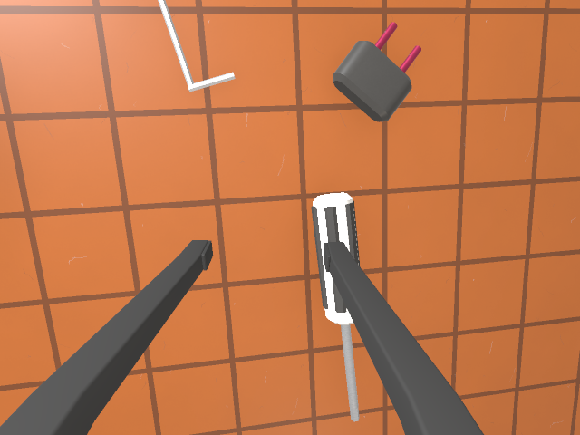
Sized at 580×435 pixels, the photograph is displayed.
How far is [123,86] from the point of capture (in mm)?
158

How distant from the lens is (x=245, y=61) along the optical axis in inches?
6.44

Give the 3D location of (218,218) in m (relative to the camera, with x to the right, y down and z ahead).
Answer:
(-0.043, 0.001, 0.175)

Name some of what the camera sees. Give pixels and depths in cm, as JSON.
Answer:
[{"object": "hex key", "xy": [182, 57], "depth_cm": 15.7}, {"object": "plug", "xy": [374, 77], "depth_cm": 15.7}, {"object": "screwdriver", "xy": [337, 229], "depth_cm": 15.9}]

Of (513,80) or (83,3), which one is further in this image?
(513,80)

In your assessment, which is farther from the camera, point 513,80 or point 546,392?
point 546,392

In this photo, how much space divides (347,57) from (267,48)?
0.045 m

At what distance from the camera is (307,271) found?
18.7 cm

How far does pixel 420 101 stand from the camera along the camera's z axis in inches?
7.02

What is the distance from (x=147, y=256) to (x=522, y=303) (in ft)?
0.849

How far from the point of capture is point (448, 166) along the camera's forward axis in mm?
187

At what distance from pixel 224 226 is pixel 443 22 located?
179mm

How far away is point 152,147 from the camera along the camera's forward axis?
16.5 cm

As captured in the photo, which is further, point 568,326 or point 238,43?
point 568,326

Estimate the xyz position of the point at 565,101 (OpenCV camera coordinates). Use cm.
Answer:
(18.0, -7.6, 18.9)

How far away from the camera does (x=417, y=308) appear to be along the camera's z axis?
200mm

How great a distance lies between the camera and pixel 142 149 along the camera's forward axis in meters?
0.164

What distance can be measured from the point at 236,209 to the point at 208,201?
1.7cm
